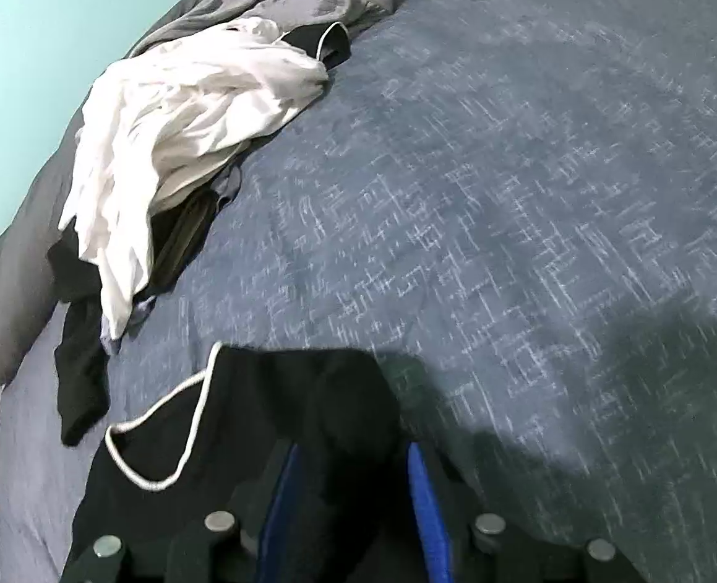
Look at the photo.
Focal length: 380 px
> Not the pixel distance, the real one: how far is pixel (496, 54) from the neckline seen at (158, 444)?
0.384 m
> please estimate depth for pixel (562, 263)
0.151 m
> Do you think pixel (291, 34) or the neckline seen at (158, 444) is closer to the camera?
The neckline seen at (158, 444)
> What's nearer the camera in this picture, pixel (345, 280) or pixel (263, 181)?
Pixel (345, 280)
> I'd like the distance from the camera to pixel (496, 54).
0.236 m
> what is distance of pixel (76, 348) to the camera
0.371 m
> What's the distance from my viewpoint to pixel (94, 106)?
0.307 m
